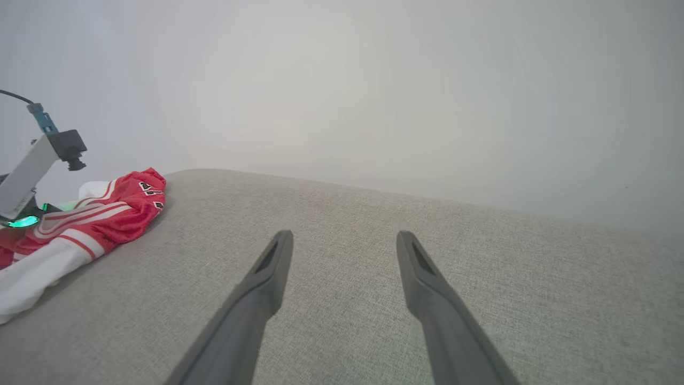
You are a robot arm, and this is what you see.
The surface at (332, 12) appears at a camera distance of 41.4 centimeters.
Seen from the camera, the surface at (586, 245) lies at a depth of 19.3 centimeters.
Of the surface at (338, 284) and the surface at (82, 120), nearest the camera position is the surface at (338, 284).
Of the surface at (598, 328) and the surface at (630, 100), the camera is farther from the surface at (630, 100).
